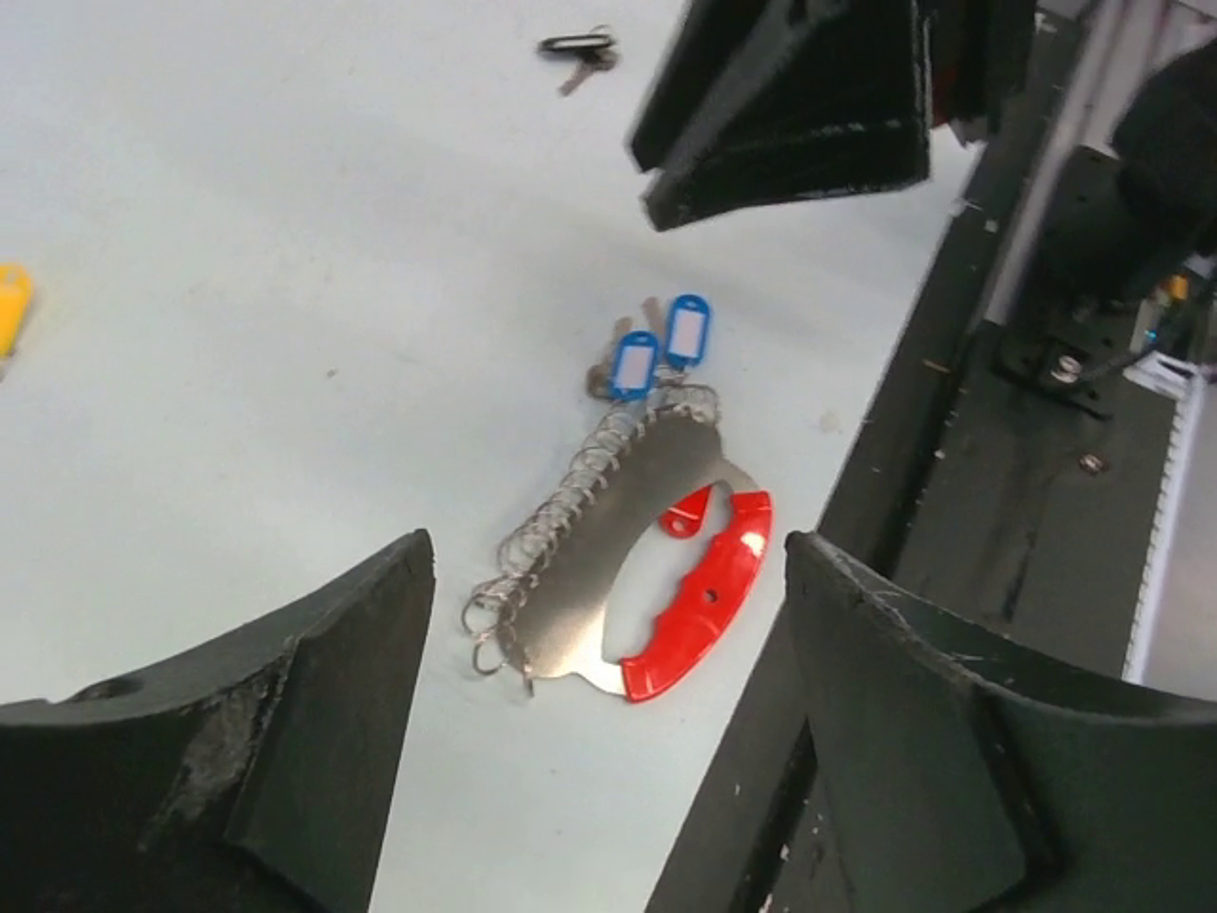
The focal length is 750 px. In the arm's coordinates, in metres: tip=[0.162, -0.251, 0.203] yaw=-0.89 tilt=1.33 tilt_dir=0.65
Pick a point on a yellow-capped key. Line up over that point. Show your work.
Yellow-capped key: at (14, 280)
Going straight down, the gripper lands at: (565, 692)
Gap right in the image: about -0.267 m
Gap up in the image: about 0.183 m
Image right, in the arm's axes = (cos(yaw), sin(yaw)) = (cos(-0.89), sin(-0.89)) = (0.629, -0.777)
Image up, in the arm's axes = (-sin(yaw), cos(yaw)) = (0.777, 0.629)
Move = gap right * image right + gap up * image up = -0.267 * (0.629, -0.777) + 0.183 * (0.777, 0.629) = (-0.026, 0.323) m
Target = tip + move = (0.162, -0.251) + (-0.026, 0.323) = (0.136, 0.072) m
Length of the move = sqrt((-0.026)^2 + 0.323^2) = 0.324 m
Lined up already (within 0.02 m)? 0.324 >= 0.02, so no
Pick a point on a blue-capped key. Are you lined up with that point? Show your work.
Blue-capped key: at (691, 309)
Going straight down, the gripper lands at: (565, 692)
Gap right in the image: about 0.064 m
Gap up in the image: about 0.199 m
Image right, in the arm's axes = (cos(yaw), sin(yaw)) = (cos(-0.89), sin(-0.89)) = (0.629, -0.777)
Image up, in the arm's axes = (-sin(yaw), cos(yaw)) = (0.777, 0.629)
Move = gap right * image right + gap up * image up = 0.064 * (0.629, -0.777) + 0.199 * (0.777, 0.629) = (0.195, 0.075) m
Target = tip + move = (0.162, -0.251) + (0.195, 0.075) = (0.357, -0.176) m
Length of the move = sqrt(0.195^2 + 0.075^2) = 0.209 m
Lined up (within 0.02 m)? 0.209 >= 0.02, so no
